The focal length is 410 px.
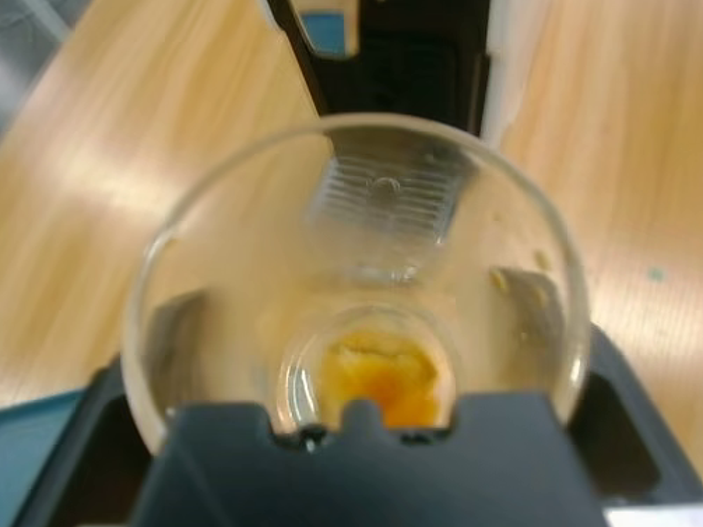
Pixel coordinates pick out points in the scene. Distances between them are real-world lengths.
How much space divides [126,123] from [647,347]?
405mm

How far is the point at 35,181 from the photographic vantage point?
353mm

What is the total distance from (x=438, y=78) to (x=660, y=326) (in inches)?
6.90

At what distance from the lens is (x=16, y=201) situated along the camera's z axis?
0.349 m

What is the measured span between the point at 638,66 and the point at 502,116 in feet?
0.391

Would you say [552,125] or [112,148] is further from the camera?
[112,148]

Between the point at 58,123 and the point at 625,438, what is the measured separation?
45.6cm

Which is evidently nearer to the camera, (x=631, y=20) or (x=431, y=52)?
(x=431, y=52)

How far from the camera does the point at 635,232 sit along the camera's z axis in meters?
0.244

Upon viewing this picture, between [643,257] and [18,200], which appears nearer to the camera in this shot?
[643,257]

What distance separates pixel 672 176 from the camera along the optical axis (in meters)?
0.253

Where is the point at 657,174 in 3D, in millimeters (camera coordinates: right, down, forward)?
(184, -53, 255)

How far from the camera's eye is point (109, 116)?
0.365 m

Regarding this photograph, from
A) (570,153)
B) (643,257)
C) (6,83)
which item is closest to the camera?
(643,257)

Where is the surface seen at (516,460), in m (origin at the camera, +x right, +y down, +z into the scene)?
(0.020, 0.024, 0.048)

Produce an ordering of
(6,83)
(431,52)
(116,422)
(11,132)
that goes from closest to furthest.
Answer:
(116,422)
(431,52)
(11,132)
(6,83)

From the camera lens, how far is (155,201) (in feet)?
1.051

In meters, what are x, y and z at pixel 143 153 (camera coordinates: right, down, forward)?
(-0.165, -0.086, 0.342)

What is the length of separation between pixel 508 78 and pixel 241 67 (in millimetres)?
235

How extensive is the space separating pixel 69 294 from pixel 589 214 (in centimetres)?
35.6

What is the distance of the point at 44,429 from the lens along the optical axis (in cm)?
26.2

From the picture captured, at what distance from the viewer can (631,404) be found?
0.072 meters

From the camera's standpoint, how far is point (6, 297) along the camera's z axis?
0.312 meters
